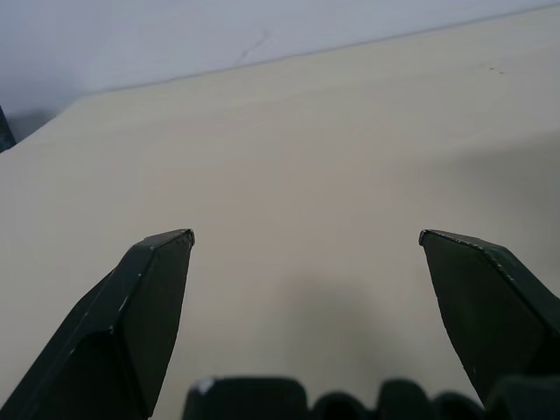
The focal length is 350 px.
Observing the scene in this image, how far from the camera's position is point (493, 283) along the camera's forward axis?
0.070 m

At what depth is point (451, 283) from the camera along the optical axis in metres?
0.086

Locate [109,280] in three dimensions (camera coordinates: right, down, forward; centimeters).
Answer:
(-3.3, 1.3, 6.6)

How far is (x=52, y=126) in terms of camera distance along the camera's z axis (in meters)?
0.484

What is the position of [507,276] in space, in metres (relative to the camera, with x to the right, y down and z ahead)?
(0.045, 0.013, 0.068)

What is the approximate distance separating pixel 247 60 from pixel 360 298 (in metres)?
0.496

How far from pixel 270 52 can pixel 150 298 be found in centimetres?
53.1

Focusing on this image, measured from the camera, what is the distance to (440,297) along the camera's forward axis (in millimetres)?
91

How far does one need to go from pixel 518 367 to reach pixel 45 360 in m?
0.084

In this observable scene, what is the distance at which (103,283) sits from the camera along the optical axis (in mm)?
66

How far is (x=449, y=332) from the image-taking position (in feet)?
0.281

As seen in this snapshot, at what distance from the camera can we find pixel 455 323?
0.273 ft

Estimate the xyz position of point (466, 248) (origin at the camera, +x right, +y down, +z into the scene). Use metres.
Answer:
(0.043, 0.008, 0.079)

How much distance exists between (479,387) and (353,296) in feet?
0.194

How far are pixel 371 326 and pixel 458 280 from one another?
39 mm

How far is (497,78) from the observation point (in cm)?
32.4

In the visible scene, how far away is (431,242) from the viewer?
0.097m
